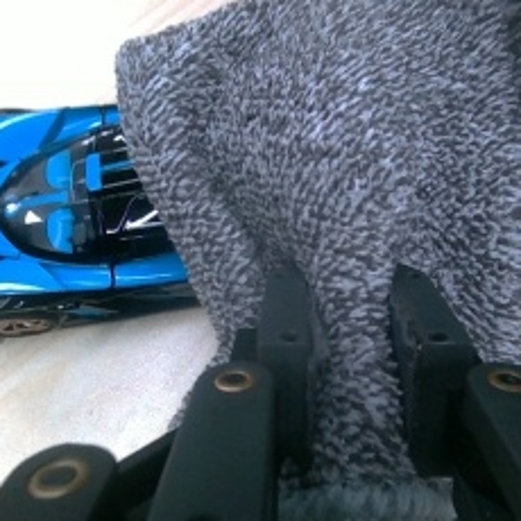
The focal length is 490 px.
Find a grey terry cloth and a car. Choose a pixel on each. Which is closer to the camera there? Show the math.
Grey terry cloth: at (347, 125), depth: about 10.1 cm
Car: at (37, 252), depth: about 13.7 cm
Comparison: 10.1 < 13.7
Closer: grey terry cloth
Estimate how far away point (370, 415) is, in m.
0.084
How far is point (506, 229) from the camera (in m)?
0.096
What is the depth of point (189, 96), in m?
0.109
